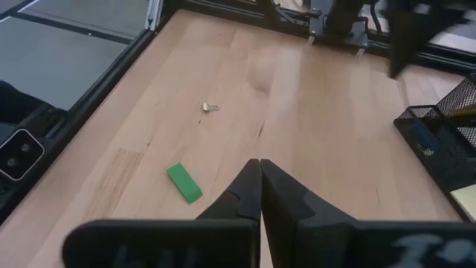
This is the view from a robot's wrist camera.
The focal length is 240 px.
1. From the camera, how far is the small green block seen at (183,182)?
28 centimeters
2. How wide must the gripper open to fit around the small green block seen at (183,182)?
2 centimeters
